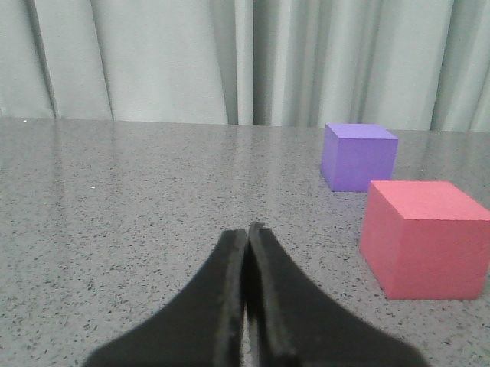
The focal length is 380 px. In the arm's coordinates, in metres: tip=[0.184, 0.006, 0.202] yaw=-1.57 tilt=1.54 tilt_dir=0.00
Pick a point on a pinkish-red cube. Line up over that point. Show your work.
Pinkish-red cube: at (425, 236)
Going straight down, the gripper lands: below the image
Offset right in the image ≈ 0.111 m
Offset up in the image ≈ 0.099 m
Image right, in the arm's axes = (cos(yaw), sin(yaw)) = (cos(-1.57), sin(-1.57)) = (0.001, -1.000)
Image up, in the arm's axes = (-sin(yaw), cos(yaw)) = (1.000, 0.001)
Move = offset right × image right + offset up × image up = 0.111 × (0.001, -1.000) + 0.099 × (1.000, 0.001) = (0.099, -0.111) m
New position = tip + move = (0.184, 0.006) + (0.099, -0.111) = (0.283, -0.105) m
Length of the move = √(0.099² + (-0.111)²) = 0.149 m
Already lined up (within 0.02 m)? 0.149 ≥ 0.02, so no
